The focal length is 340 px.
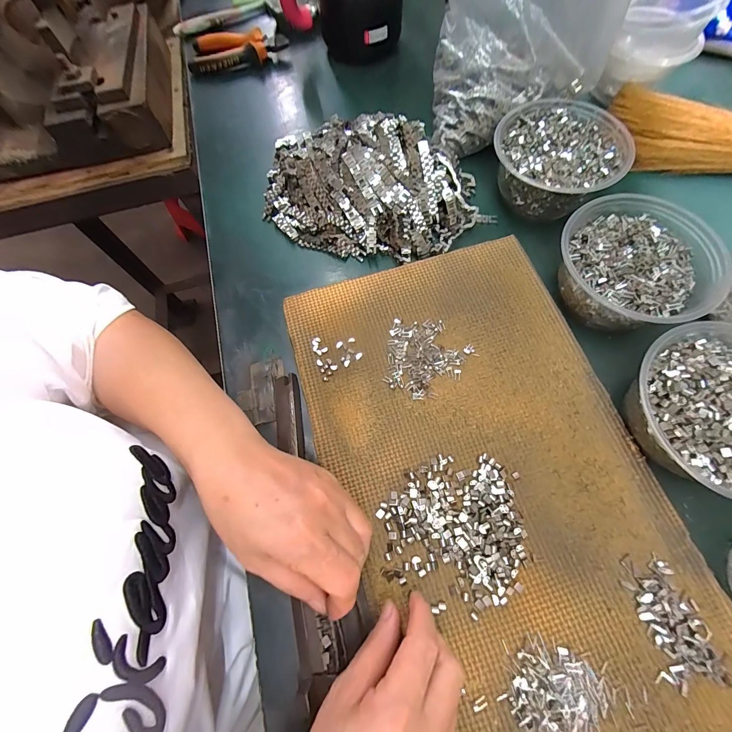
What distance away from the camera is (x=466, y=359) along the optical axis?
326 mm

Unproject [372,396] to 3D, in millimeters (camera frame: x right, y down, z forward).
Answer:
(6, 28, 317)

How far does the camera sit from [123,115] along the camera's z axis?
41.7 cm

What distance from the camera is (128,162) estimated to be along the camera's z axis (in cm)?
45.7

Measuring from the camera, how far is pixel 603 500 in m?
0.282

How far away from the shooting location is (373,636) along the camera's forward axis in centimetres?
22.7

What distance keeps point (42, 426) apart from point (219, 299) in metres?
0.195

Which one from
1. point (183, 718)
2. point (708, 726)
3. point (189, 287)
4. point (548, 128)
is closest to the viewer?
point (183, 718)

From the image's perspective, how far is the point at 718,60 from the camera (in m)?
0.463

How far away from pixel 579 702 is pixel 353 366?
293 mm

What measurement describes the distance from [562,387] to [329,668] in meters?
0.291

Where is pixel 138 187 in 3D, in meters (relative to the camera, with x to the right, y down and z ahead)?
(-0.320, -0.252, 0.479)

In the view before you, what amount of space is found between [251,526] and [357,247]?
29.5 centimetres

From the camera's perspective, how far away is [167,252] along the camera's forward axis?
1343 millimetres

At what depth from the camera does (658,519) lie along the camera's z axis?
0.890 feet

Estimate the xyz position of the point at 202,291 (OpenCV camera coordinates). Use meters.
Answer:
(-0.566, -0.259, 1.179)

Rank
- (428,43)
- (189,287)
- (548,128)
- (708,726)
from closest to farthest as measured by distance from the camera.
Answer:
(708,726), (548,128), (428,43), (189,287)

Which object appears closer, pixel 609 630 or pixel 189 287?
pixel 609 630

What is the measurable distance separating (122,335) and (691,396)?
17.77 inches

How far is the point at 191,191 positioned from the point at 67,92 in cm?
15.2

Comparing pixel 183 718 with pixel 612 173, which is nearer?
pixel 183 718

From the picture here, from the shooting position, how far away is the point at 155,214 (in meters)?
1.253

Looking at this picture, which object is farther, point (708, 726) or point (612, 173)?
point (612, 173)
